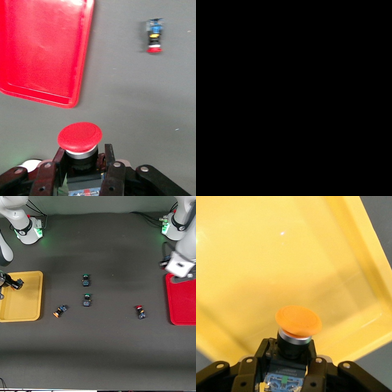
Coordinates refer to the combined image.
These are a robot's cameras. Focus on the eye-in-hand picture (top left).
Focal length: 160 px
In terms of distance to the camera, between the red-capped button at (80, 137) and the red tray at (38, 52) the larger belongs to the red tray.
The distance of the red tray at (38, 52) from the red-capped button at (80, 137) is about 398 millimetres.
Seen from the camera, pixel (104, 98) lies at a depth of 490 millimetres.
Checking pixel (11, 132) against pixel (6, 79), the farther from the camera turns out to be pixel (11, 132).
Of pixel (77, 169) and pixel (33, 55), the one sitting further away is pixel (33, 55).
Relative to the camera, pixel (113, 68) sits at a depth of 454 millimetres.
